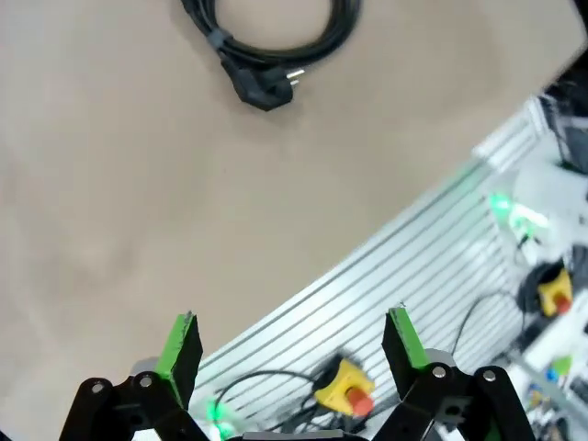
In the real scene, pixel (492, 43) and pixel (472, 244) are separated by 36 centimeters, point to point.
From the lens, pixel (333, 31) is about 27 centimeters away.
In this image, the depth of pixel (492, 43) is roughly 31 centimeters.
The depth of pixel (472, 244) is 55 centimeters.
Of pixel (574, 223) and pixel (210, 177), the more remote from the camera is pixel (574, 223).
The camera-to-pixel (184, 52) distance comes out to 26 centimeters.
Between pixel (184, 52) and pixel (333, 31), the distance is 14 centimeters.
